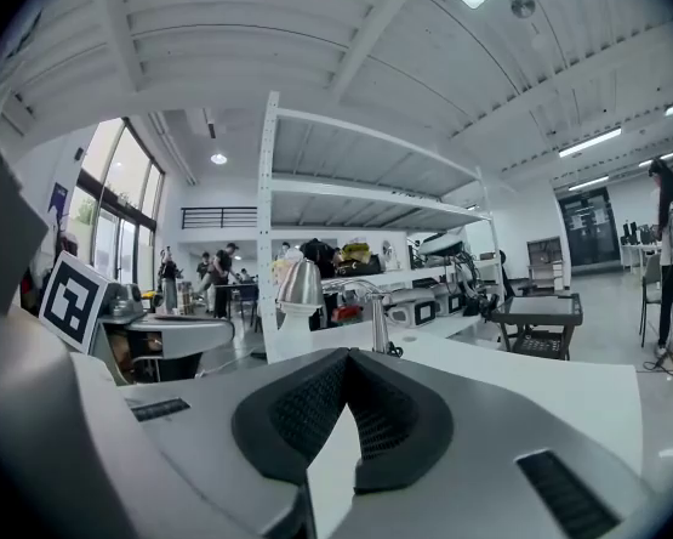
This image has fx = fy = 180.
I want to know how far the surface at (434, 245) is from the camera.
around 1126 millimetres

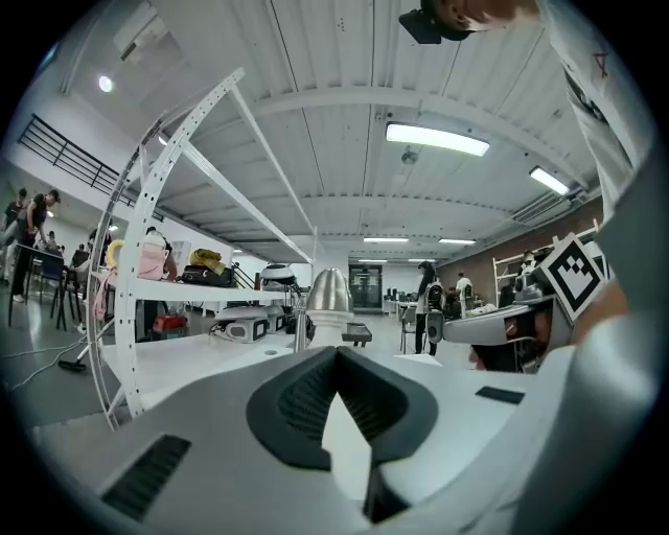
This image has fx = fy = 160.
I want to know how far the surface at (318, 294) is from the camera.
around 180 millimetres

